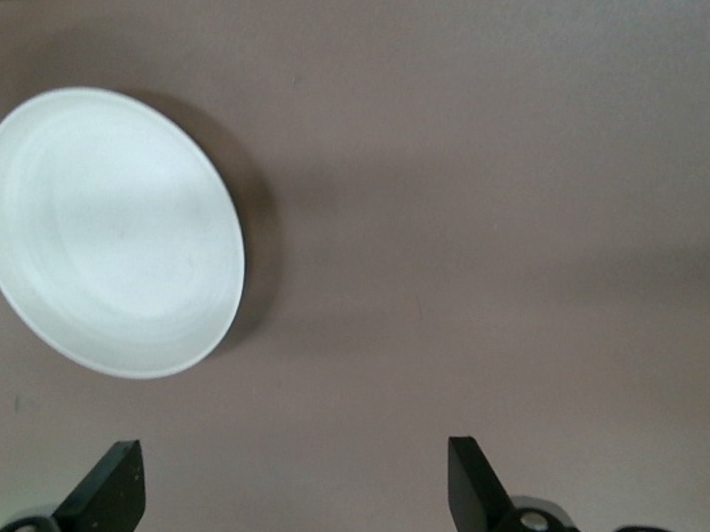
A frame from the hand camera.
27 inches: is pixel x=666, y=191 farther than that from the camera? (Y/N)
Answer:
N
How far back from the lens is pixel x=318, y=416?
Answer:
about 0.378 meters
